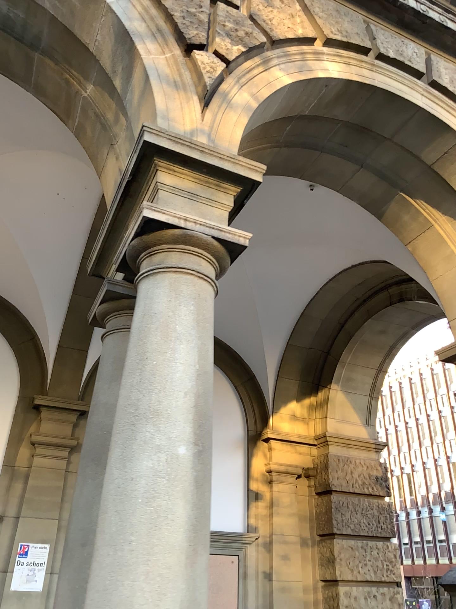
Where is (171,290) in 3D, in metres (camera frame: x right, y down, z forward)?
(-0.23, -0.03, 2.09)

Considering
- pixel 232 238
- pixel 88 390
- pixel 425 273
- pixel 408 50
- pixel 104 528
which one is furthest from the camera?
pixel 425 273

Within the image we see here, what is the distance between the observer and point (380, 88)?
11.6 feet

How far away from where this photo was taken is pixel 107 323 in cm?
282

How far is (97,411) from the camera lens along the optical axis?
2.52 meters

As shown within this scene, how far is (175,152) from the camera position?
2.32 meters

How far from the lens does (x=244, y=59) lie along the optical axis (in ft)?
9.80

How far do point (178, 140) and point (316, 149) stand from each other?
6.70ft

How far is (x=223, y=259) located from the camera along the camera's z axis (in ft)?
7.62

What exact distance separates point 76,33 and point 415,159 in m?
2.66

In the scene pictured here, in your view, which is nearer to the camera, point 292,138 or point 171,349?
point 171,349

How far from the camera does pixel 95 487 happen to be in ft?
7.50

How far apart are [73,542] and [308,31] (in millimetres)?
3322

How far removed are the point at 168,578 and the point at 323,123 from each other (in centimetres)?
329

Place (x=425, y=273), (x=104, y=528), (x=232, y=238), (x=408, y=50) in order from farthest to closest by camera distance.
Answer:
(x=425, y=273) → (x=408, y=50) → (x=232, y=238) → (x=104, y=528)

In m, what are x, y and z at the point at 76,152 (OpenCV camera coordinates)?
(-1.24, -1.20, 4.16)

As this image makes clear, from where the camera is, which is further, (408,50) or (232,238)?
(408,50)

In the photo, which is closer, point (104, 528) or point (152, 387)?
point (104, 528)

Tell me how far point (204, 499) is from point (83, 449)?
91cm

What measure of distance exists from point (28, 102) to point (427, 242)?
135 inches

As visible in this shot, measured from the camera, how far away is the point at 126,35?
275 cm

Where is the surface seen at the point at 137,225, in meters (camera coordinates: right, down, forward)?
(-0.39, -0.32, 2.23)

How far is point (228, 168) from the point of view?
7.87 feet
